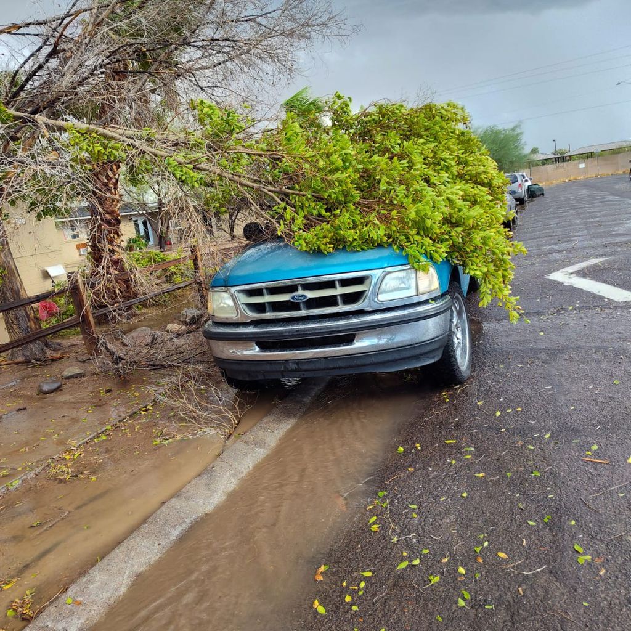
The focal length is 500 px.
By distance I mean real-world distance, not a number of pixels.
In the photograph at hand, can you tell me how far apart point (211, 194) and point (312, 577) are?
139 inches

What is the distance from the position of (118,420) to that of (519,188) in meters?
24.6

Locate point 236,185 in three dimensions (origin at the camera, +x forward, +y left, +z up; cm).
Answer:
(451, 72, 118)

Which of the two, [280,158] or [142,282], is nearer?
[280,158]

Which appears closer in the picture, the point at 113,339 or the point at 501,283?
the point at 501,283

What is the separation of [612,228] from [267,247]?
403 inches

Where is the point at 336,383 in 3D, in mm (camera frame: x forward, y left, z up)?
(4738, -197, -650)

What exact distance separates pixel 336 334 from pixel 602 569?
206cm

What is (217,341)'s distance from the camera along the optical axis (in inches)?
158

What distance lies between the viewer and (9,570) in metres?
2.73

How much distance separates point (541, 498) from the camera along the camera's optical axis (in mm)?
2588

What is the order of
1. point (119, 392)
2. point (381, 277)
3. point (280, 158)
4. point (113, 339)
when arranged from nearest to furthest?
point (381, 277), point (280, 158), point (119, 392), point (113, 339)

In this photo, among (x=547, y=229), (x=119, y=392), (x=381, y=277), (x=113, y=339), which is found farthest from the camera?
(x=547, y=229)

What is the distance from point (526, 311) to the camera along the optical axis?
591 centimetres

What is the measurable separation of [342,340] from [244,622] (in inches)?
77.4

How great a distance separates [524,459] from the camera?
116 inches

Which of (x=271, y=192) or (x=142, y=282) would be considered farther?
(x=142, y=282)

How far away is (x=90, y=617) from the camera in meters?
2.35

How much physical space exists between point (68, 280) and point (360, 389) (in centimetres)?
379

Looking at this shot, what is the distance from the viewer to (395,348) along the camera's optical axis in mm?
3576

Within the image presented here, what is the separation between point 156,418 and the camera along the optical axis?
14.9 ft

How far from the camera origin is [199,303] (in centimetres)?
793

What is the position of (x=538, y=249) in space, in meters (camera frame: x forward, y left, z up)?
(10.38, -4.66, 1.37)
